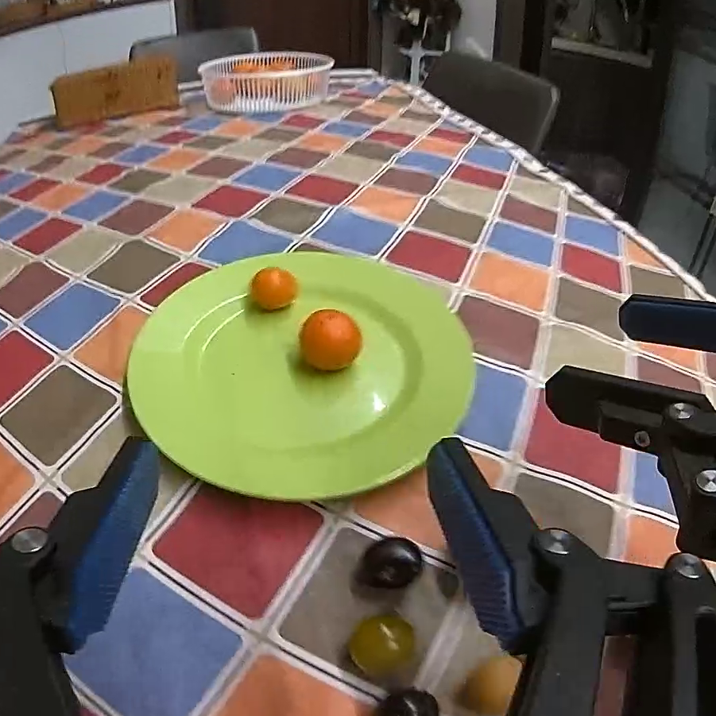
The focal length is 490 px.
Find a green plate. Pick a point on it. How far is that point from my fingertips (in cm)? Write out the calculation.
Where the fingertips would meet: at (291, 446), depth ≈ 13.1 cm
Green plate: at (225, 397), depth ≈ 29.3 cm
Forward = object depth − fingertip depth = 29.3 − 13.1 = 16.2 cm
Right of the fingertips ≈ -4.1 cm
Down from the fingertips ≈ 1.3 cm
Distance = √(forward² + right² + down²) = √(16.2² + (-4.1)² + 1.3²) = 16.8 cm
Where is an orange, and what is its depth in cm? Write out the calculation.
Position in the image: (330, 340)
Edge pixels: (299, 340), (361, 340)
Size in the image = 361 − 299 = 62 px
Actual size ≈ 3.8 cm
Depth = focal length × actual size / size in the image = 490 × 3.8 / 62 = 30.0 cm
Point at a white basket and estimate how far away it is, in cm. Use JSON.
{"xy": [299, 82], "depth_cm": 81.0}
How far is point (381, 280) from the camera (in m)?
0.363
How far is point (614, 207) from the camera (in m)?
1.878
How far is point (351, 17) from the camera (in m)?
2.119
